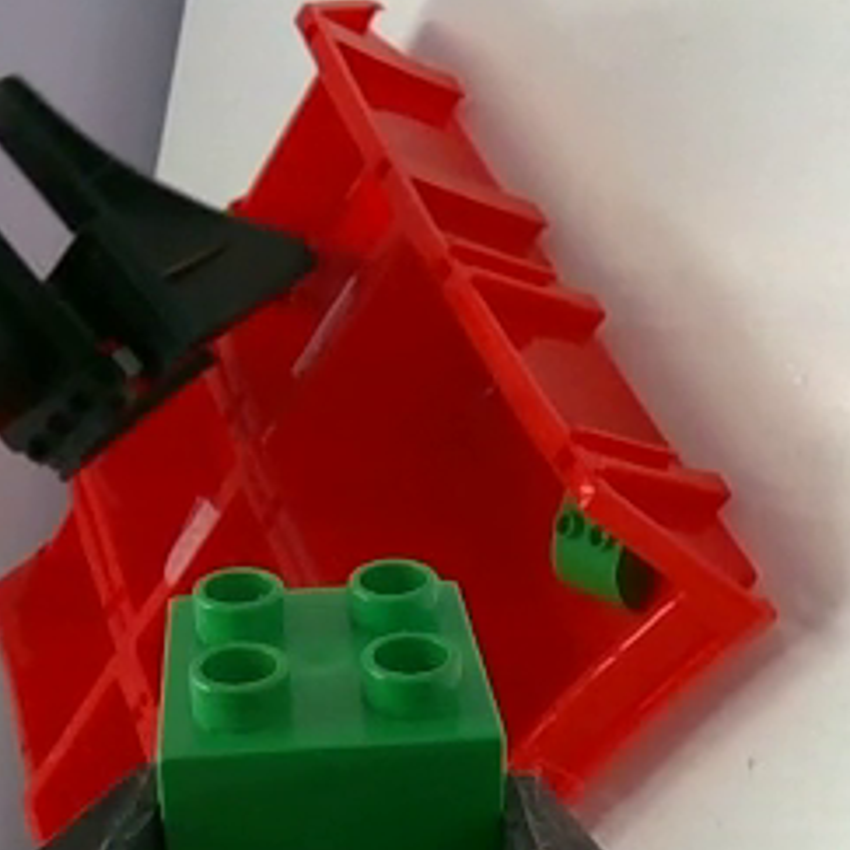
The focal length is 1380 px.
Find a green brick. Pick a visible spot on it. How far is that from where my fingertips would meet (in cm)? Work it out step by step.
Where the fingertips would meet: at (337, 800), depth ≈ 14.9 cm
Green brick: at (334, 743), depth ≈ 12.4 cm
Forward = object depth − fingertip depth = 12.4 − 14.9 = -2.5 cm
Right of the fingertips ≈ 0.1 cm
Down from the fingertips ≈ -0.8 cm
Straight-line distance = √(forward² + right² + down²) = √((-2.5)² + 0.1² + (-0.8)²) = 2.6 cm
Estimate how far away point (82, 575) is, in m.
0.782
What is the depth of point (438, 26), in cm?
59.5
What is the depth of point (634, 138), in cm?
49.5
